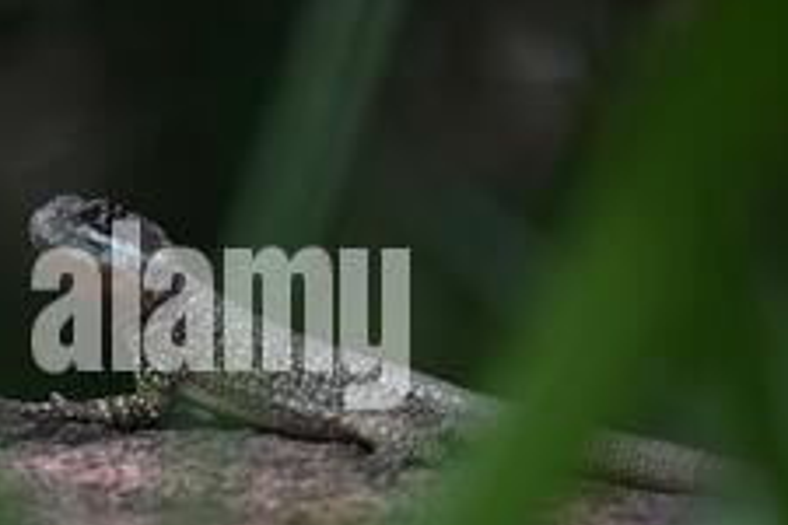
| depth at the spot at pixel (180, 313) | 97.2 cm |
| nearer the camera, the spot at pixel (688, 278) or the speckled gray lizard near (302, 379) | The spot at pixel (688, 278) |
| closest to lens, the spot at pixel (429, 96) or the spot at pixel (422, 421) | The spot at pixel (422, 421) |
